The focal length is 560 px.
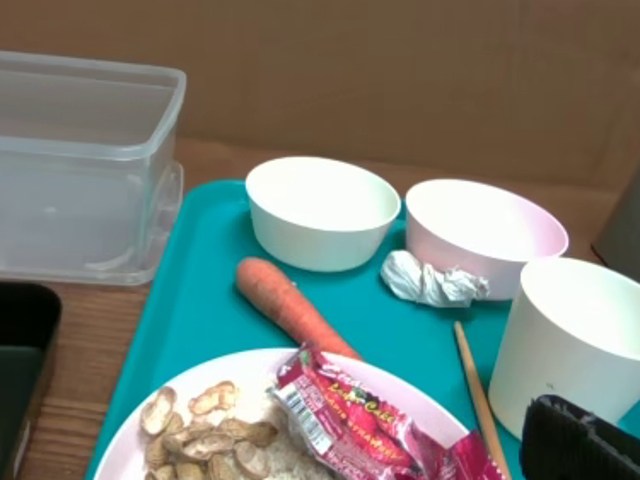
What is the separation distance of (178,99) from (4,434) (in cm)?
24.5

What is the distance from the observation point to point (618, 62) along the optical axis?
579mm

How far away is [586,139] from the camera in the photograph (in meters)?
0.625

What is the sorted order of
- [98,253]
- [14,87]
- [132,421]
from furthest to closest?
[14,87] → [98,253] → [132,421]

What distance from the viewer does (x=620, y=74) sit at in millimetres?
586

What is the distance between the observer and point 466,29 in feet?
1.823

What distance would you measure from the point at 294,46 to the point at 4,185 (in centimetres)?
33.3

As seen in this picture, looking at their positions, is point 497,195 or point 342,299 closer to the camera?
point 342,299

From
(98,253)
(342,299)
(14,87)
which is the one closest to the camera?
(98,253)

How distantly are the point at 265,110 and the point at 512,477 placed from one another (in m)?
0.426

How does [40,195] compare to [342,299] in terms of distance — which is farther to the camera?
[342,299]

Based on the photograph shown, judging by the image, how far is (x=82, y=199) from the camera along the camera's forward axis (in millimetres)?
333

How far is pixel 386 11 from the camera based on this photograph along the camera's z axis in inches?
21.38

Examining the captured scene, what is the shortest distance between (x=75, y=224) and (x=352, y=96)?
1.119 ft

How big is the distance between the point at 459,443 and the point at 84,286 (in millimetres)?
255

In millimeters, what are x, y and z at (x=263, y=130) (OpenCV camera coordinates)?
(-64, -121, 607)

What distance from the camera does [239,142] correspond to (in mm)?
613

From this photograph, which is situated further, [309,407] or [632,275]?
[632,275]

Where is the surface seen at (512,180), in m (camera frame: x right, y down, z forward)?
(0.214, -0.068, 0.647)

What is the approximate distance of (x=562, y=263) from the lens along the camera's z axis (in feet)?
1.031

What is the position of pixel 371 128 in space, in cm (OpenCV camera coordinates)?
(5.4, -12.1, 61.1)

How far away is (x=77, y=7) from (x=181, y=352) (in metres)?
0.399

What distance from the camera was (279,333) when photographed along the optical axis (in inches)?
13.90
